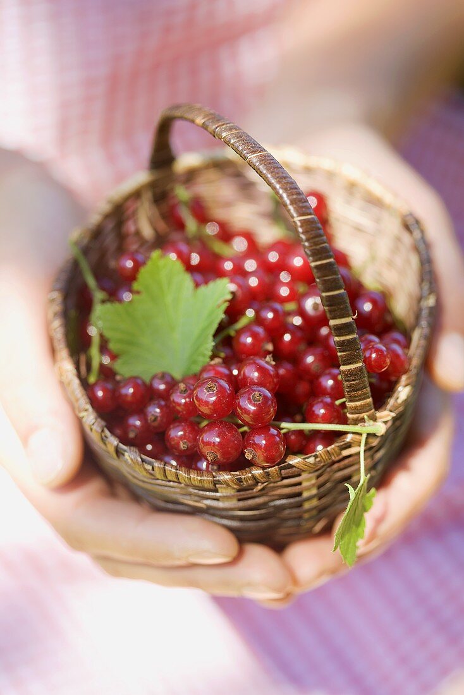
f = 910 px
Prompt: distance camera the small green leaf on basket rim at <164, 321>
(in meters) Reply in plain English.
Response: Its depth is about 0.258 meters.

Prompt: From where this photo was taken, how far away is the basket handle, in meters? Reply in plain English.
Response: Its depth is about 0.209 meters.

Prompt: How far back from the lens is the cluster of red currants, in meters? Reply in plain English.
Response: I'd estimate 0.248 meters.

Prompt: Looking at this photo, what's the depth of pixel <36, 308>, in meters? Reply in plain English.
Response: 0.274 meters, roughly.

